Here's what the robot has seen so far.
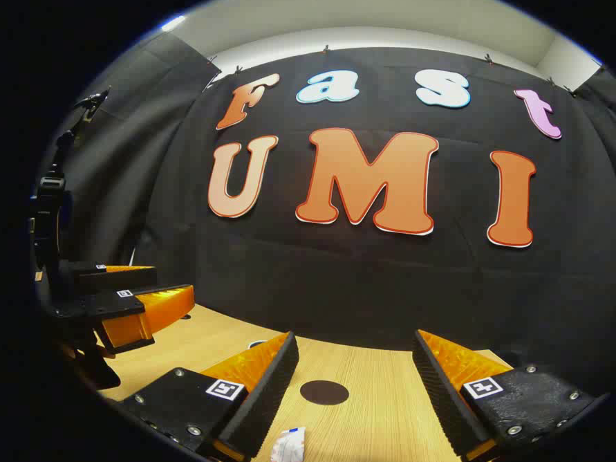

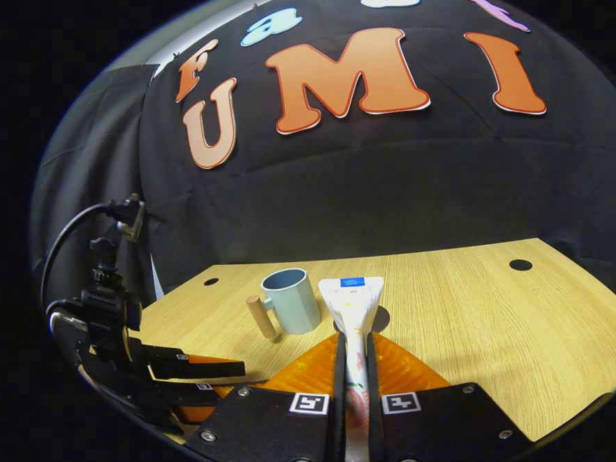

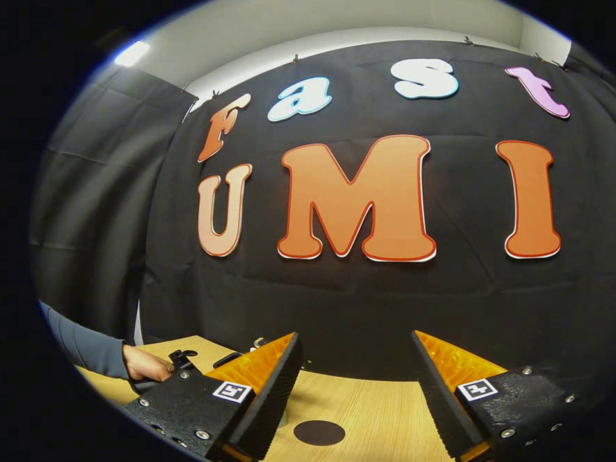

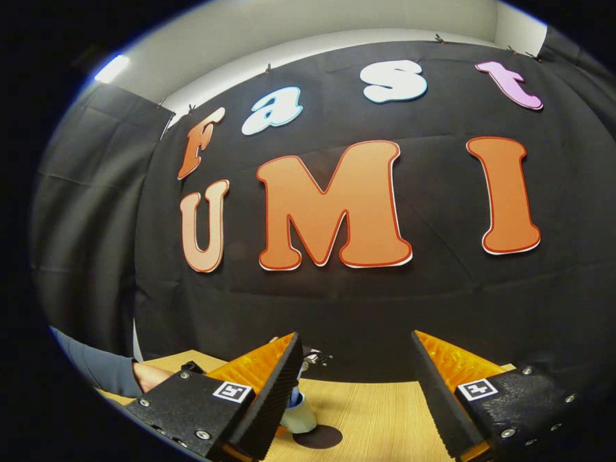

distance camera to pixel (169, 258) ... 73.8 centimetres.
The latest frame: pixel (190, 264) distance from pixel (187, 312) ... 21.2 centimetres.
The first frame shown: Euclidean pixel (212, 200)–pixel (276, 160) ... 28.1 centimetres.
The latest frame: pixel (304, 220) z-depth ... 47.3 centimetres.
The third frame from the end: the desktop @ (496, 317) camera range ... 18.6 centimetres.
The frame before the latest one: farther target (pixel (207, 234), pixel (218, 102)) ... Pixel (218, 102).
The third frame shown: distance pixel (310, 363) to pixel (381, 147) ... 59.7 centimetres.
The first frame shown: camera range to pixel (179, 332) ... 44.3 centimetres.
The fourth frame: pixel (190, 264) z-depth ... 66.2 centimetres.
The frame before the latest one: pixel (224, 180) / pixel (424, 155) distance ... 57.6 centimetres.
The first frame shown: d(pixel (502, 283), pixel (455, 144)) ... 41.5 centimetres.
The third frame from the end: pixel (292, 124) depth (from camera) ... 45.0 centimetres.
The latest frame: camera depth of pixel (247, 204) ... 55.5 centimetres.
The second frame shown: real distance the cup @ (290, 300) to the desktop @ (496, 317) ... 27.7 centimetres.
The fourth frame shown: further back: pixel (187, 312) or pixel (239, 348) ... Pixel (187, 312).
